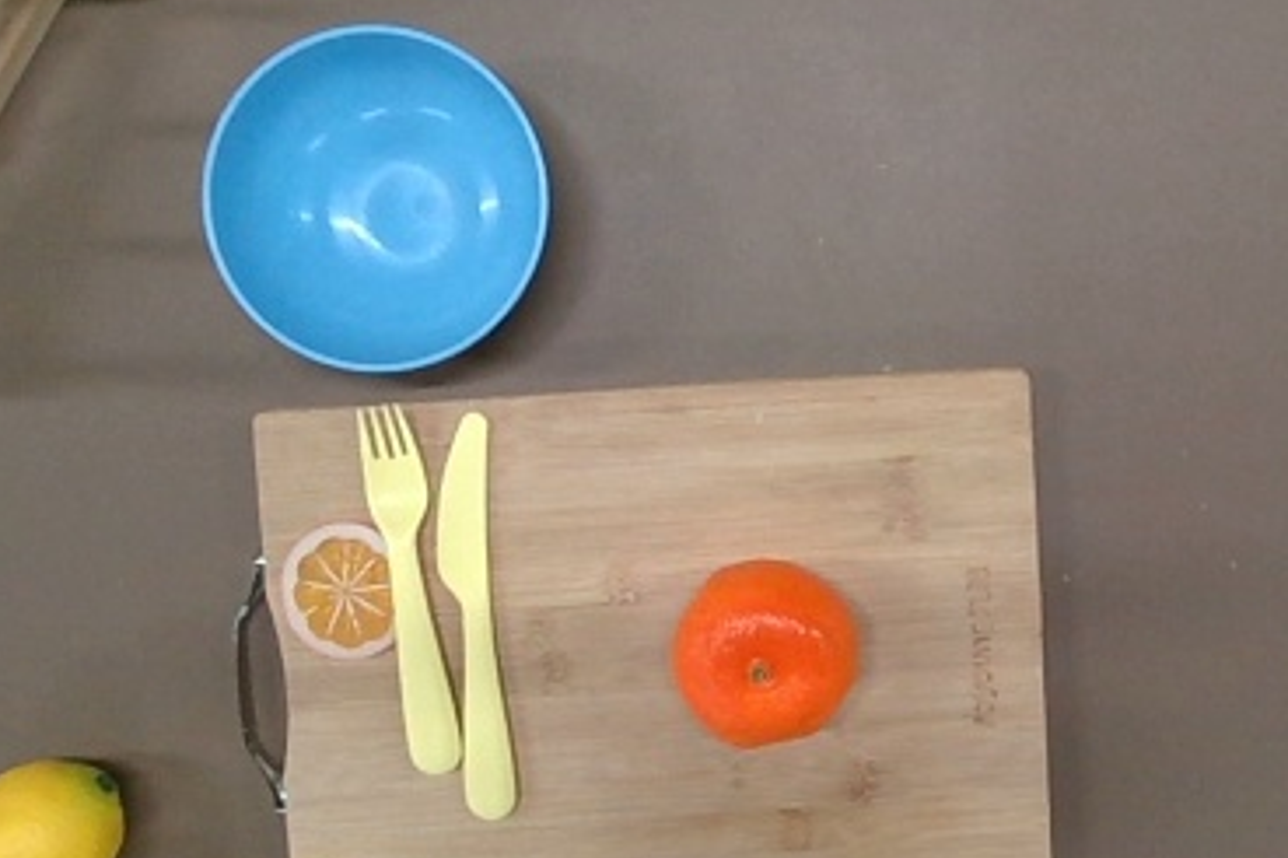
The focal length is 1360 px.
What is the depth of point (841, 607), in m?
0.547
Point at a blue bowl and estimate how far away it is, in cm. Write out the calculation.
Pixel: (372, 166)
Endpoints: (204, 197), (547, 197)
Apparent size = 547 - 204 = 343 px
Physical size ~ 13.1 cm
Depth = focal length * physical size / apparent size = 1360 * 13.1 / 343 = 51.9 cm
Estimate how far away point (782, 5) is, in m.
0.575
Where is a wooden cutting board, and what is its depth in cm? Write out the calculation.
Pixel: (652, 831)
Endpoints: (286, 683), (1041, 640)
Apparent size = sqrt((1041 - 286)**2 + (683 - 640)**2) = 756 px
Physical size ~ 32.2 cm
Depth = focal length * physical size / apparent size = 1360 * 32.2 / 756 = 57.9 cm
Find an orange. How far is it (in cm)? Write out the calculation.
Pixel: (768, 632)
Endpoints: (714, 729), (817, 575)
Apparent size = sqrt((817 - 714)**2 + (729 - 575)**2) = 185 px
Physical size ~ 7.2 cm
Depth = focal length * physical size / apparent size = 1360 * 7.2 / 185 = 52.9 cm
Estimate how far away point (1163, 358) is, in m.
0.586
